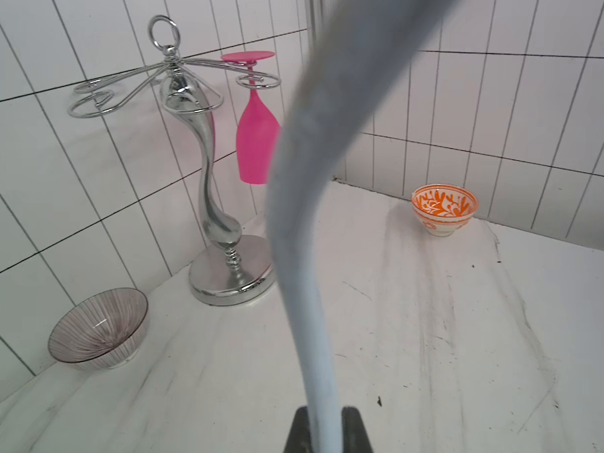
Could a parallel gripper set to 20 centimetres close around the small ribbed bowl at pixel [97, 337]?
Yes

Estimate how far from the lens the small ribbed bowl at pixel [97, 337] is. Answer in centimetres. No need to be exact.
44

